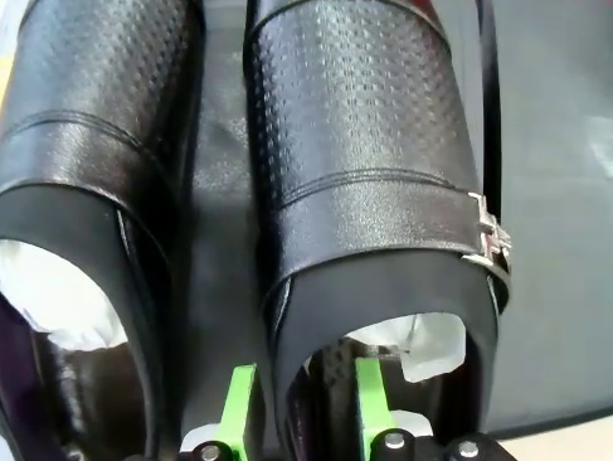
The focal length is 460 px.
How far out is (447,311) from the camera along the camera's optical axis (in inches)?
4.39

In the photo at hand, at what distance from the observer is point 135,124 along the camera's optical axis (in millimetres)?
135

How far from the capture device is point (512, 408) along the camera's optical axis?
0.223m

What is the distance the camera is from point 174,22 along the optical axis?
0.511 ft

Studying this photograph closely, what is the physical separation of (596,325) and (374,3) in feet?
0.681

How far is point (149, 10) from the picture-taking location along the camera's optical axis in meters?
0.148

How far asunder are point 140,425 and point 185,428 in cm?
4.9

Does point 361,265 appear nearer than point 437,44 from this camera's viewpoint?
Yes

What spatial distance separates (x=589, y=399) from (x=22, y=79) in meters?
0.325

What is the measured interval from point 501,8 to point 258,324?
0.198 m

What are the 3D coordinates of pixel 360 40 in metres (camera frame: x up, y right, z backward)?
(0.065, 0.018, -0.147)

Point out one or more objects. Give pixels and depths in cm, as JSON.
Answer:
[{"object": "buckled shoe", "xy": [365, 145], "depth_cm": 13.2}]

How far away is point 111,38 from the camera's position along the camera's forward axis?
0.139 metres

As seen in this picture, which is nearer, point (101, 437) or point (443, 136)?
point (443, 136)

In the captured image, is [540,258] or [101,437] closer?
[101,437]

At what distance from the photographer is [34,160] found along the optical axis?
11.4 cm

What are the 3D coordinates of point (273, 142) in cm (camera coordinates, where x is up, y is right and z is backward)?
(2.8, -1.0, -14.4)

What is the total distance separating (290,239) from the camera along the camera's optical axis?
0.418 ft
